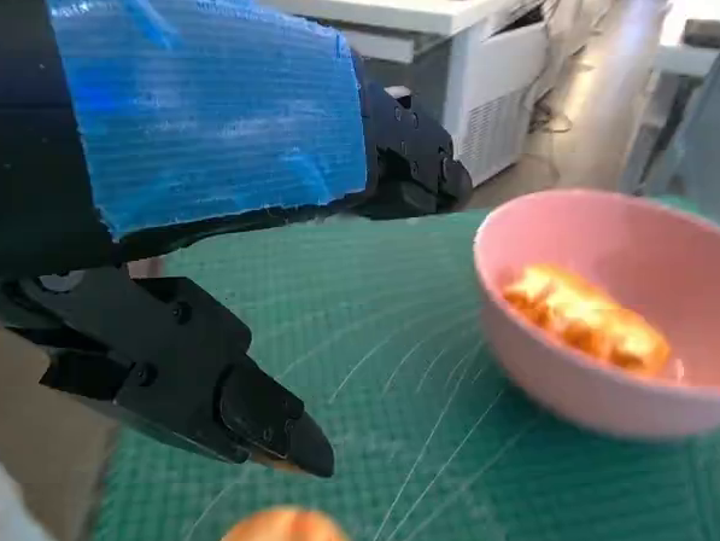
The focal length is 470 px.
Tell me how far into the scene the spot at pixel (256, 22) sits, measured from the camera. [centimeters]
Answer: about 6.3 cm
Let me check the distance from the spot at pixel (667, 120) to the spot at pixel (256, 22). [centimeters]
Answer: about 118.4 cm
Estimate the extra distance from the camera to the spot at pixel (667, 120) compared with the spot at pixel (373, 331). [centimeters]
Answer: about 61.7 cm
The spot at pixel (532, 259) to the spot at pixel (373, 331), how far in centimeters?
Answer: about 13.4 cm
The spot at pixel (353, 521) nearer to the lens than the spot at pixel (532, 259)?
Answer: yes
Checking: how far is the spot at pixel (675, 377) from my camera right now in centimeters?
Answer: about 31.4 cm
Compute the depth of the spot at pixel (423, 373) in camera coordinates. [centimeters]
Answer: about 34.2 cm
